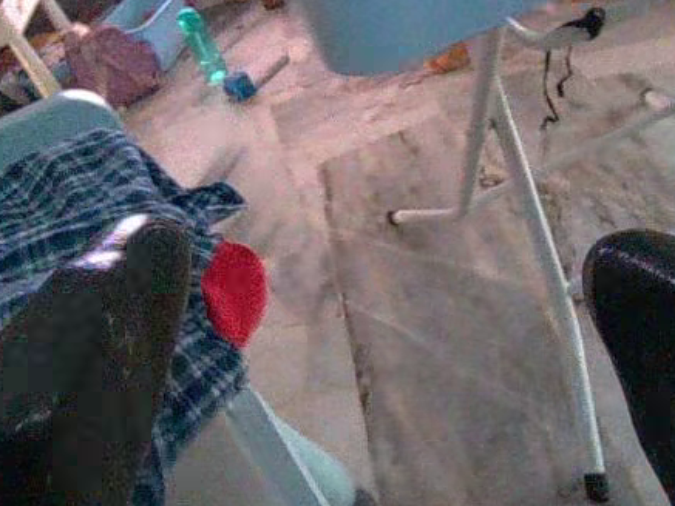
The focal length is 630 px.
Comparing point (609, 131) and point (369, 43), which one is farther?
point (609, 131)

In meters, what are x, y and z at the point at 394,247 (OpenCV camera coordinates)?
(0.101, -0.011, 1.113)

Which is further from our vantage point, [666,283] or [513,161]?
[513,161]

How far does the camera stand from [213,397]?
296mm

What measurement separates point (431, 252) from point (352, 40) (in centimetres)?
88.1

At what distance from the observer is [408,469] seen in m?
0.850

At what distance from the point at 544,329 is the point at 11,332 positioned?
0.923 m

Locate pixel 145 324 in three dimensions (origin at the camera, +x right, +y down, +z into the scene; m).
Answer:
(-0.024, 0.009, 0.081)

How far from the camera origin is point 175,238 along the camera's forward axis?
0.096 m

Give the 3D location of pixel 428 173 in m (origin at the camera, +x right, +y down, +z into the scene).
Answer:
(0.179, -0.157, 1.220)

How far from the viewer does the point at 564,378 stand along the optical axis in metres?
0.862

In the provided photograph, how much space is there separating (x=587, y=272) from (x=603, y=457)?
783 mm

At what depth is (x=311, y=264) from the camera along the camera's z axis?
1.150 metres

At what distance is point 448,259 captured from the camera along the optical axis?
105.7 centimetres

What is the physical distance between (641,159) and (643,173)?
3.7cm

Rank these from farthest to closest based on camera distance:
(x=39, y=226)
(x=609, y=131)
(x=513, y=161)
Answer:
1. (x=609, y=131)
2. (x=513, y=161)
3. (x=39, y=226)

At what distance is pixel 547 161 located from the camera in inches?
44.63

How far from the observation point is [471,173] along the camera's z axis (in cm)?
83.0

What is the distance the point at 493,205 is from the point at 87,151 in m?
0.862

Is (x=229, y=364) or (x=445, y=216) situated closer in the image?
(x=229, y=364)

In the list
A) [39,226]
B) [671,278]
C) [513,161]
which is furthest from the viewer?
[513,161]

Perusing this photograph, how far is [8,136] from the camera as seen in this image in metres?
0.446

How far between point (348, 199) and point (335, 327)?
0.305 meters
